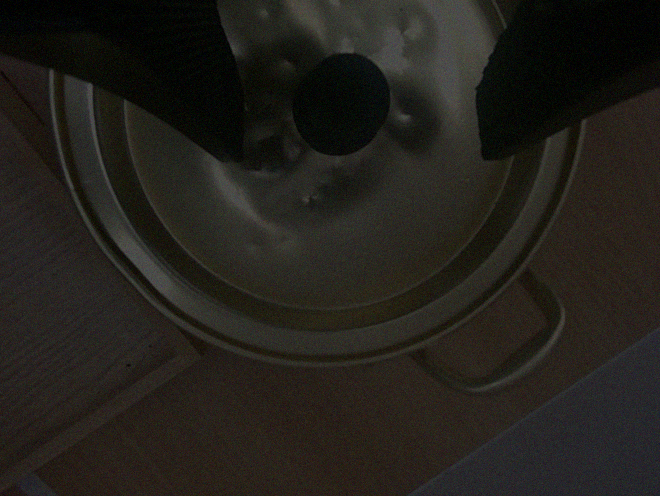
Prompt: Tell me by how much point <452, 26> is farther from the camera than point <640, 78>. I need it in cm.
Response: 6.6

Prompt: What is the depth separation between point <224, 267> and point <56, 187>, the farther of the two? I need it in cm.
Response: 3.2

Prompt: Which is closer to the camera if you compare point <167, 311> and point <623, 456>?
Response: point <167, 311>

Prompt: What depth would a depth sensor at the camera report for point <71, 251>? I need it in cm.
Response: 19.5

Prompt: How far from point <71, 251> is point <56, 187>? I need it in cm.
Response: 3.5

